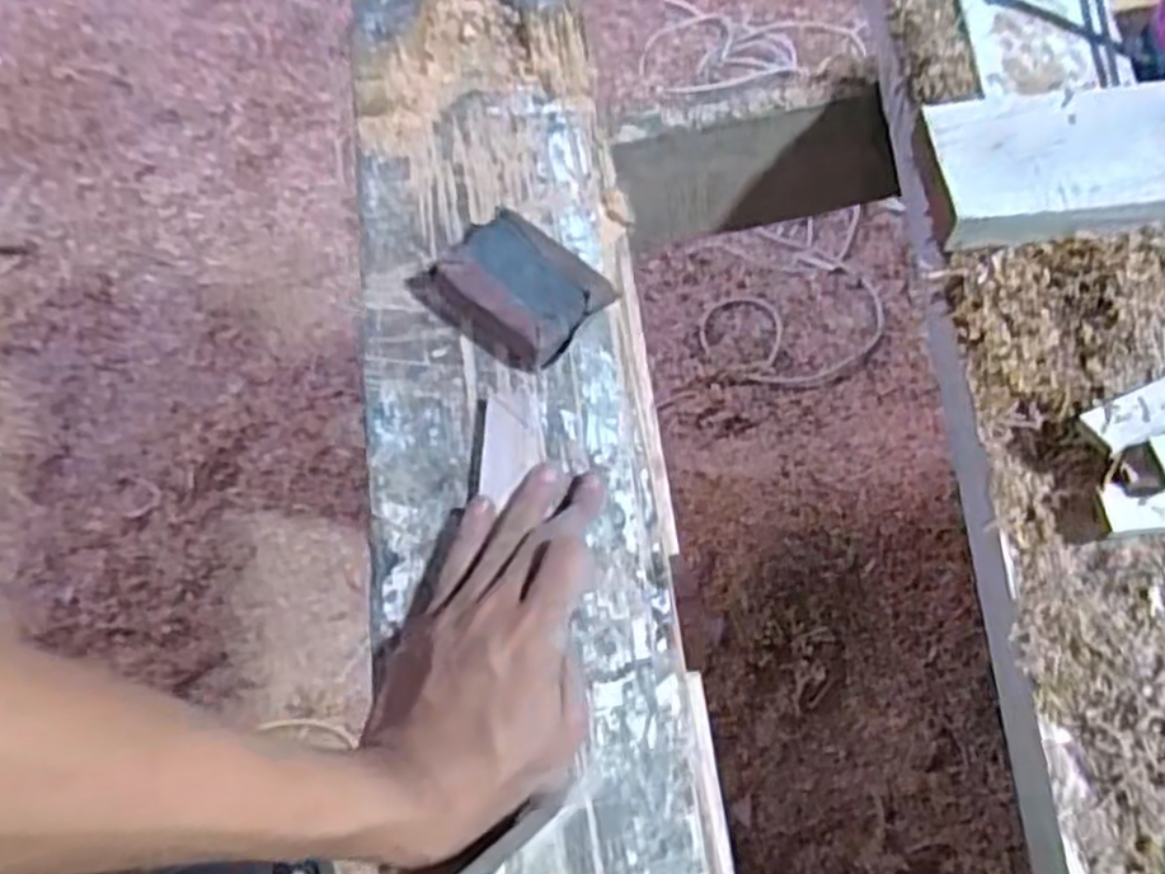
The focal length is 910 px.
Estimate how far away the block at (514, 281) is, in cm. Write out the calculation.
Endpoints: (450, 246), (573, 340)
Actual size ≈ 7.5 cm
Size in pixels = sqrt((573 - 450)^2 + (340 - 246)^2) = 155 px
Distance = focal length * actual size / size in pixels = 910 * 7.5 / 155 = 44.0 cm
